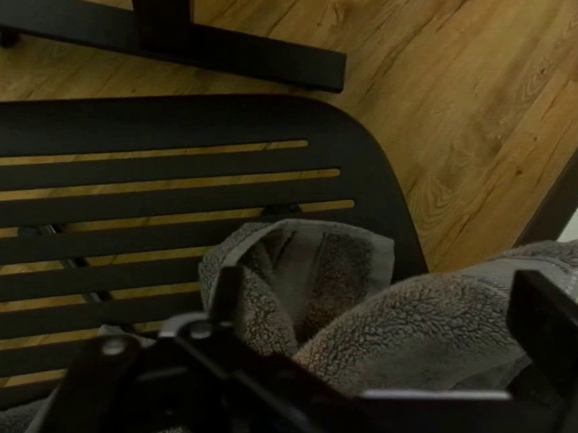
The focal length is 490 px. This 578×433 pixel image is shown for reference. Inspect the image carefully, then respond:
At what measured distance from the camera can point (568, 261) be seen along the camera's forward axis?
256 millimetres

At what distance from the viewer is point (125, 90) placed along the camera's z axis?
0.899 metres

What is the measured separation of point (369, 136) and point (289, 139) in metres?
0.065

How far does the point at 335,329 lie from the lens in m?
0.267

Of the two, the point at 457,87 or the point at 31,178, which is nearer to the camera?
the point at 31,178

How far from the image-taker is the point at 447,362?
0.813ft

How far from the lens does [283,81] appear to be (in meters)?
0.854

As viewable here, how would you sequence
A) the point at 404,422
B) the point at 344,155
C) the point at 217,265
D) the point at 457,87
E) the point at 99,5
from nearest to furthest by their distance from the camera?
1. the point at 404,422
2. the point at 217,265
3. the point at 344,155
4. the point at 99,5
5. the point at 457,87

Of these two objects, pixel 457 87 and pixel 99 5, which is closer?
pixel 99 5

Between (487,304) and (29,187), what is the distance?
1.014ft

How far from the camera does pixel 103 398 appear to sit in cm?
9.1

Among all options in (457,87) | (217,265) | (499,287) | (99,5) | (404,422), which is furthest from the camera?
(457,87)

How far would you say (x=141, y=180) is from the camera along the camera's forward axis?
35.9 cm

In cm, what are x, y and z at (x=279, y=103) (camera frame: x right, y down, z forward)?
(-0.8, -8.9, 38.6)

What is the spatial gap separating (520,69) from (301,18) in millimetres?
477

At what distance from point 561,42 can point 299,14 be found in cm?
58.4

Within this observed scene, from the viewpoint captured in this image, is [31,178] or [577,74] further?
[577,74]

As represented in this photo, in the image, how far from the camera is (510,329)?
0.161 m

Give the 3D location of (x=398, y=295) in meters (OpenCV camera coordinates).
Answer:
(0.059, 0.043, 0.262)

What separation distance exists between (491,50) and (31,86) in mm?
906

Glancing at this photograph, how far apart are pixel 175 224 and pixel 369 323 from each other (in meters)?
0.171

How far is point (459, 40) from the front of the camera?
1.031 m

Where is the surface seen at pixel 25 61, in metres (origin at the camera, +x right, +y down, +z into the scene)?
(-0.467, -0.275, 0.876)
